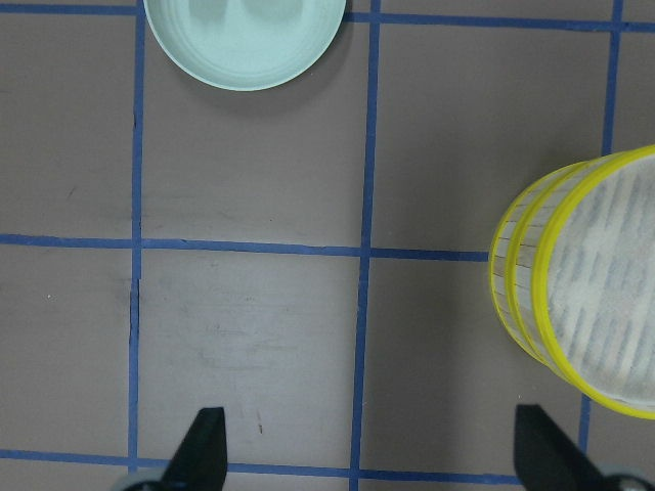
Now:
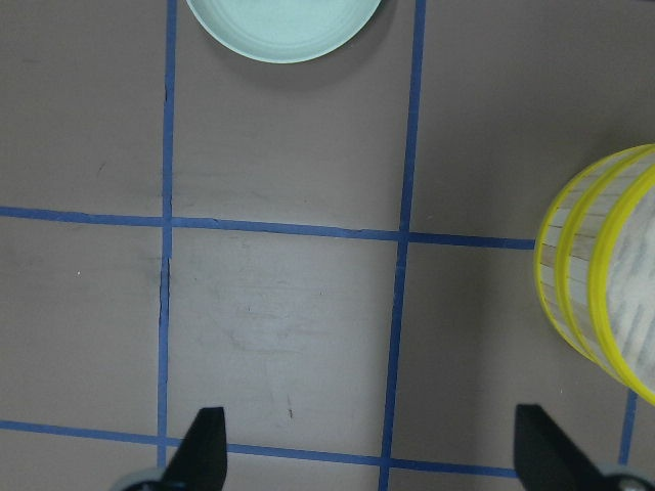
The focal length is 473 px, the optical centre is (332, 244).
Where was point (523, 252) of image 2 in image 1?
[478, 264]
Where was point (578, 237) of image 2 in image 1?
[523, 247]
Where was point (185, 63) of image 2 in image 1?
[153, 92]
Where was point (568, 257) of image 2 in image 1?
[515, 266]
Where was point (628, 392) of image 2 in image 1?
[581, 394]
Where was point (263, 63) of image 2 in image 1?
[228, 91]
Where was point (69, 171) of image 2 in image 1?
[39, 196]
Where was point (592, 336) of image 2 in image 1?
[538, 338]
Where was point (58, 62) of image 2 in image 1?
[29, 92]
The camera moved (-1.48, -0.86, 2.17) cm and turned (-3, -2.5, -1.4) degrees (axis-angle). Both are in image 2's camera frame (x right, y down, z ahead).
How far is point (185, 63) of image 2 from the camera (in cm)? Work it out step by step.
In image 1: (153, 92)
Lens distortion: small
Corrected for the turn = (153, 92) rotated by (3, 2.5, 1.4) degrees = (177, 63)
Disparity in x = 177 - 185 = -8 px, too small to triangulate
Depth by eye ≈ 47.0 cm
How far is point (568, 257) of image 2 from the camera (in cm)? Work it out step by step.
In image 1: (515, 266)
Lens distortion: small
Corrected for the turn = (515, 266) rotated by (3, 2.5, 1.4) degrees = (539, 246)
Disparity in x = 539 - 568 = -29 px
Pixels from centre = 539 - 332 = 207 px
Depth = (focal length * move right - pixels from centre * move ahead) / disparity = (473 * (-1.48) - 207 * 2.17) / (-29) = (-700.04 - 449.19) / (-29) = -1149.23 / (-29) = 39.6 cm
